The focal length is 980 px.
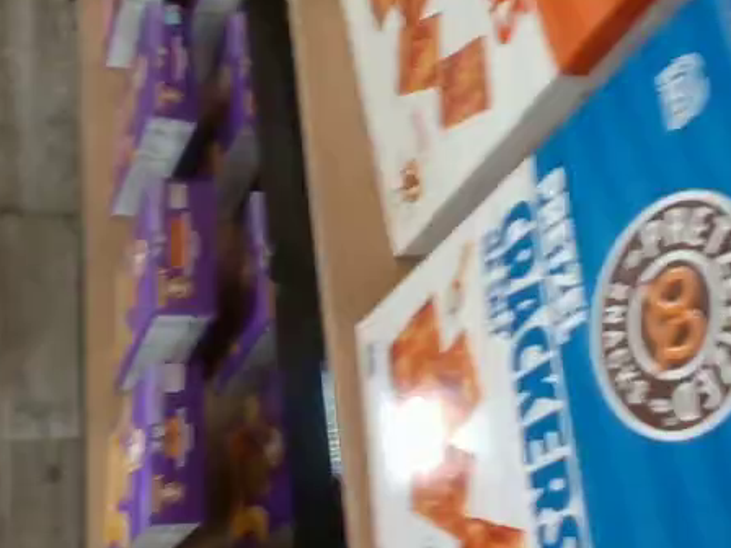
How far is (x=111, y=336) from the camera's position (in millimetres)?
1042

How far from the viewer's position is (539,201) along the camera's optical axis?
0.916 ft

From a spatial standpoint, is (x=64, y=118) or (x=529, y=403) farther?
(x=64, y=118)

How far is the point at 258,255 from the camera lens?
0.93 m

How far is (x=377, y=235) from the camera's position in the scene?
1.384 ft

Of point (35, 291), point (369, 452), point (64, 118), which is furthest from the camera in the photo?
point (64, 118)

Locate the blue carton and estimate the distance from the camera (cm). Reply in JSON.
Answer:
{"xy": [668, 364], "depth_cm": 22.2}

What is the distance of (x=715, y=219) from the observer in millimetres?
214

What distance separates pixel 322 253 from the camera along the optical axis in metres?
0.41

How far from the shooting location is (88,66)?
119.6cm

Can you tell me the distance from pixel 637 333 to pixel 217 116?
877mm

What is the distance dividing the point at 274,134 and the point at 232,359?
53.9cm

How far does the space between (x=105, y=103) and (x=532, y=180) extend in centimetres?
97.9

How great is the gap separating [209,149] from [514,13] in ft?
2.55

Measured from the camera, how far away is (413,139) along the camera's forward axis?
40.1 centimetres

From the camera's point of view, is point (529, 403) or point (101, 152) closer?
point (529, 403)

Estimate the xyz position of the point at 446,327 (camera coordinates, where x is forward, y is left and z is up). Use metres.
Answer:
(0.323, -0.027, -0.017)

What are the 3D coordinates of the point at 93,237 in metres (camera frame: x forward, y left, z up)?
(1.097, 0.296, 0.040)
